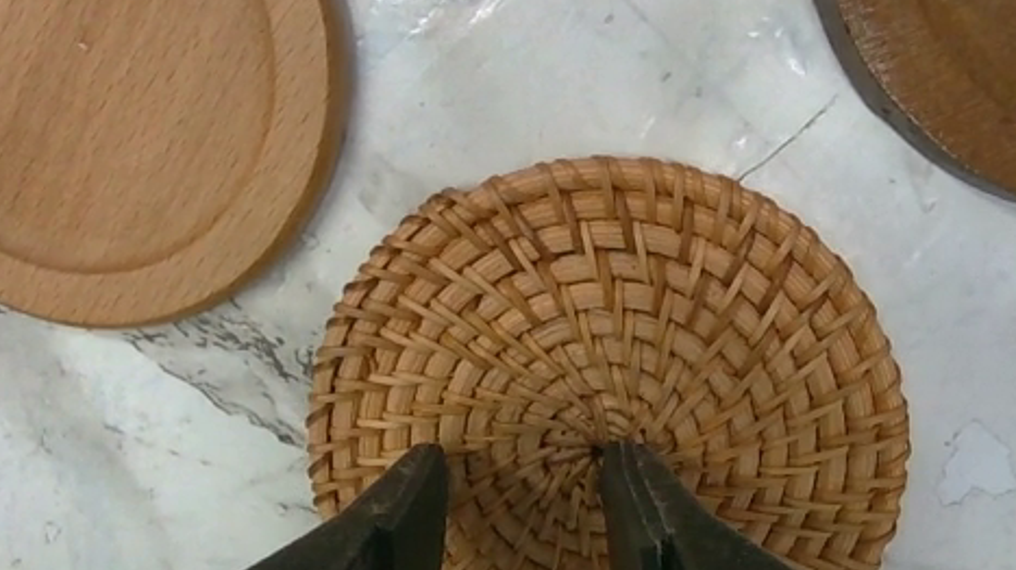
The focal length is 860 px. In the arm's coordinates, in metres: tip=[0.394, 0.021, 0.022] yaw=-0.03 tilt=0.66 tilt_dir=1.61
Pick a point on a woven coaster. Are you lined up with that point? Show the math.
Woven coaster: at (558, 310)
Spot straight below the gripper: (526, 455)
Gap right in the picture ≈ 0.006 m
Gap up in the picture ≈ 0.026 m
Picture right, in the arm's axes = (cos(yaw), sin(yaw)) = (cos(-0.03), sin(-0.03)) = (1.000, -0.030)
Picture up, in the arm's axes = (-sin(yaw), cos(yaw)) = (0.030, 1.000)
Move = gap right × picture right + gap up × picture up = 0.006 × (1.000, -0.030) + 0.026 × (0.030, 1.000) = (0.007, 0.026) m
New position = tip + move = (0.394, 0.021) + (0.007, 0.026) = (0.401, 0.047) m
Length of the move = √(0.007² + 0.026²) = 0.027 m
Lined up (within 0.02 m)? 0.027 ≥ 0.02, so no
